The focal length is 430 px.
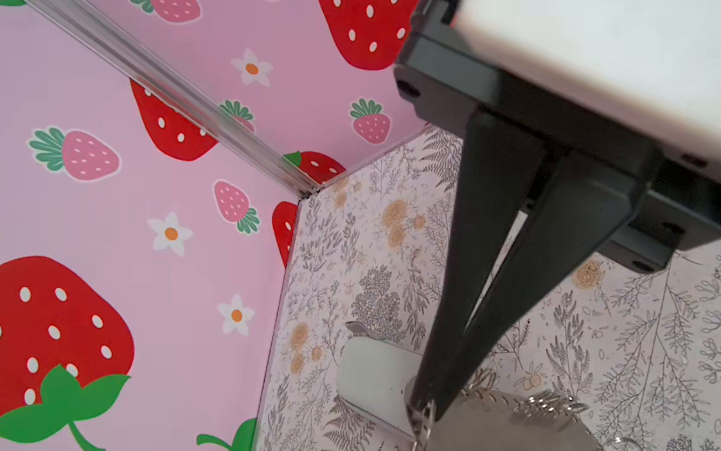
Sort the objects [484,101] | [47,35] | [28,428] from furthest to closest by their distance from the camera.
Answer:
1. [47,35]
2. [28,428]
3. [484,101]

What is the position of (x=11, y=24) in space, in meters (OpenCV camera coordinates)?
(-0.428, -0.231, 0.599)

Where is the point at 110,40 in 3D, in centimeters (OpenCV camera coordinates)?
(-34.4, -23.8, 66.0)

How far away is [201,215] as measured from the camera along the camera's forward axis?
2.310ft

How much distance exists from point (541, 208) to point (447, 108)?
0.039 m

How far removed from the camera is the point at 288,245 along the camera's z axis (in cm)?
81.7

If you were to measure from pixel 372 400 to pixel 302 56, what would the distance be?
0.467 metres

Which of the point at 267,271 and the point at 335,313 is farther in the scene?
the point at 267,271

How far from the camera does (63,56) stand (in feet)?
2.074

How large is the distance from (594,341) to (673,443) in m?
0.090

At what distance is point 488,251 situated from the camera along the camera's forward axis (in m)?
0.110

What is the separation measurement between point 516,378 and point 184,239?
509 mm

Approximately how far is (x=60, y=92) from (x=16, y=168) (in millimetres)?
120

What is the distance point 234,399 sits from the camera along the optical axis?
643 millimetres

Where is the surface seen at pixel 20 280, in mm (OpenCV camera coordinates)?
(-373, 59, 515)

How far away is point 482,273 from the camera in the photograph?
11.1 cm

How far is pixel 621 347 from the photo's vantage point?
13.20 inches

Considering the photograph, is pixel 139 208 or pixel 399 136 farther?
pixel 399 136

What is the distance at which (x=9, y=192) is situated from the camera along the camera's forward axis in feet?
1.761

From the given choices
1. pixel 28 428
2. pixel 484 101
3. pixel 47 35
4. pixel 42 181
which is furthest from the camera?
pixel 47 35

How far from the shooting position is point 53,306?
528 millimetres

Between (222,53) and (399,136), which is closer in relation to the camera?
(222,53)

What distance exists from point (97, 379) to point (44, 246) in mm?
159
